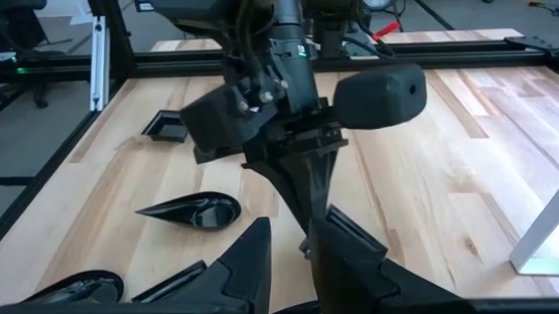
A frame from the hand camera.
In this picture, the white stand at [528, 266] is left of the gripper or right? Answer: Going by the photo, right.
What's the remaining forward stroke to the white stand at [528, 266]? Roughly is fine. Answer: Roughly 13 centimeters.
